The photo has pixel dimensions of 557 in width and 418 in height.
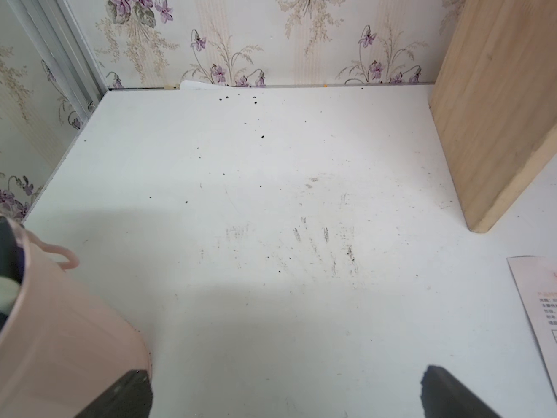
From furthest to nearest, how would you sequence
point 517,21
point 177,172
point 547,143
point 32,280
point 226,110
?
1. point 226,110
2. point 177,172
3. point 517,21
4. point 547,143
5. point 32,280

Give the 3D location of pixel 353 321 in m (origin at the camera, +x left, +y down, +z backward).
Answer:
(-0.053, 0.075, -0.198)

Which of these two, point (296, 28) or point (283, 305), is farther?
point (296, 28)

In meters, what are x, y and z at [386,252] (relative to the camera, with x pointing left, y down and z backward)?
(-0.089, 0.034, -0.232)

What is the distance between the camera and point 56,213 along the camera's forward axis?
0.27m

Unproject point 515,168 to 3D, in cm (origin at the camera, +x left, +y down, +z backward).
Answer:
(-16.2, -2.6, -19.0)

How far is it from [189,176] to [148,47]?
22.3cm

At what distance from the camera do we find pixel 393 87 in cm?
39.4

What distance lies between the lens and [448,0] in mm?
363

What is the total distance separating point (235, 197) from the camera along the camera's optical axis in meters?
0.28

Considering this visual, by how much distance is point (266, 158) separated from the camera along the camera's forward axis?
313 mm

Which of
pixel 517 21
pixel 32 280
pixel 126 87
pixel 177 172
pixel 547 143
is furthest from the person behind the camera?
pixel 126 87

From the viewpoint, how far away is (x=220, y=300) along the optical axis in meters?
0.21

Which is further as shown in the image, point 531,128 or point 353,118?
point 353,118

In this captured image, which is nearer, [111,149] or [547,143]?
[547,143]

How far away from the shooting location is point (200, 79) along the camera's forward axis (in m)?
0.44

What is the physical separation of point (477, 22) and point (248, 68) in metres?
0.28

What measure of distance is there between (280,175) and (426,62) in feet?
0.98

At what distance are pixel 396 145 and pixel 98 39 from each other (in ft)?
1.33

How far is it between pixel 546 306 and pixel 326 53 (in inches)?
14.64

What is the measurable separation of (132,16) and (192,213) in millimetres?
279

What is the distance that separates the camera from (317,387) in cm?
17.3

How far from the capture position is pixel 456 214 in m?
0.25
